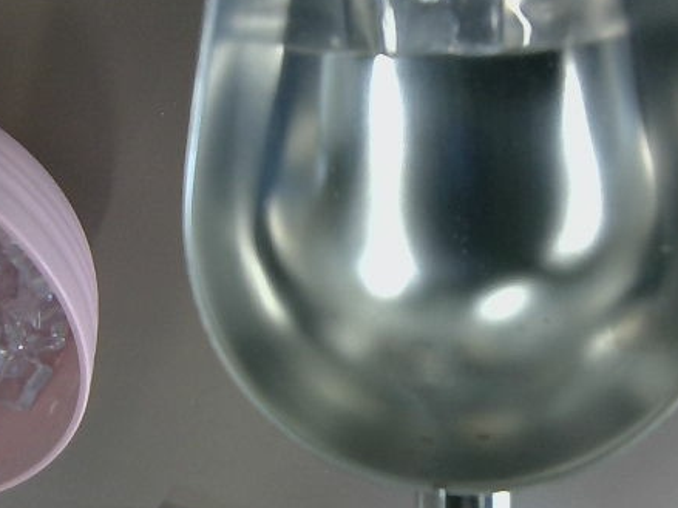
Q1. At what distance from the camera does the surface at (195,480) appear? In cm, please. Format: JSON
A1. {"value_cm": 46.8}

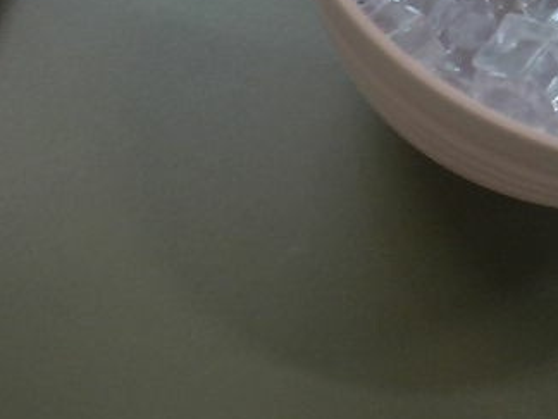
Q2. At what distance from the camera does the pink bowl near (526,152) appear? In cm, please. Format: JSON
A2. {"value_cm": 18.0}

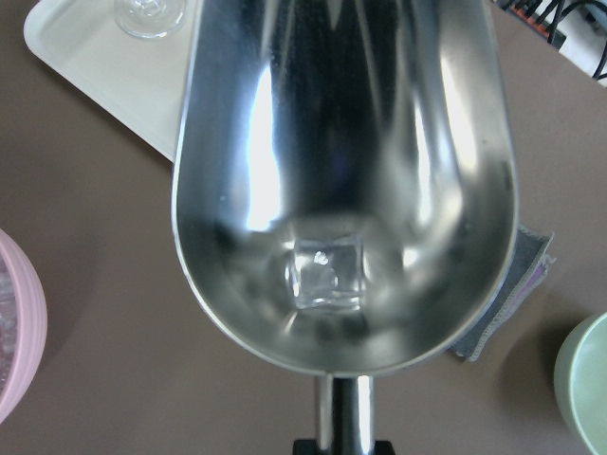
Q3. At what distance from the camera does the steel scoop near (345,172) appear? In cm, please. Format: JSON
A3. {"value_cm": 15.5}

